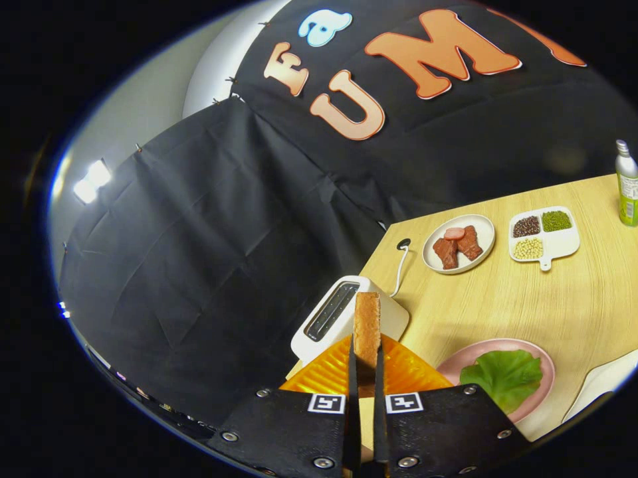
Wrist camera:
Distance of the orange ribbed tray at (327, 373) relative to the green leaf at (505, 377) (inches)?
11.0

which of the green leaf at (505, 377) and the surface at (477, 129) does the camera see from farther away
surface at (477, 129)

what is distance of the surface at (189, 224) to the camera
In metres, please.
0.923

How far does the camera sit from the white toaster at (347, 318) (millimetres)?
333

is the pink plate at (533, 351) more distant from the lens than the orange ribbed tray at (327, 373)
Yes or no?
Yes

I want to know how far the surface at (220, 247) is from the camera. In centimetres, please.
94.6

